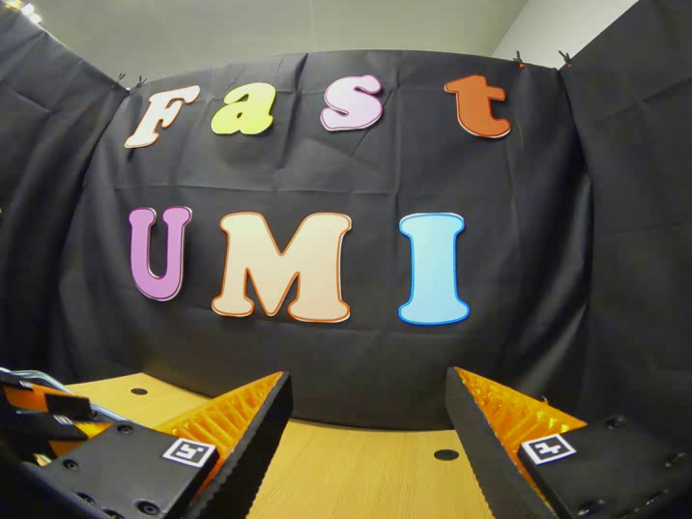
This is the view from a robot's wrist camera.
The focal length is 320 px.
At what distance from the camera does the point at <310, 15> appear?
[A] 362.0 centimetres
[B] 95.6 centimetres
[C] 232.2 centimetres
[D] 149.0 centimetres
D
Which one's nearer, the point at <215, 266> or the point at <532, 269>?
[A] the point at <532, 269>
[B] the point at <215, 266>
A
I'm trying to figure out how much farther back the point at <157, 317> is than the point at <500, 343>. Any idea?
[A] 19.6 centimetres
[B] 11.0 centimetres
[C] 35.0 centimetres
B
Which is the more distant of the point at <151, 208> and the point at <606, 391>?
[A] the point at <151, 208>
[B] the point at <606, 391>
A
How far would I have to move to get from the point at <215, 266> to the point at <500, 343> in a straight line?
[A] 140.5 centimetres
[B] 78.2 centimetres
B
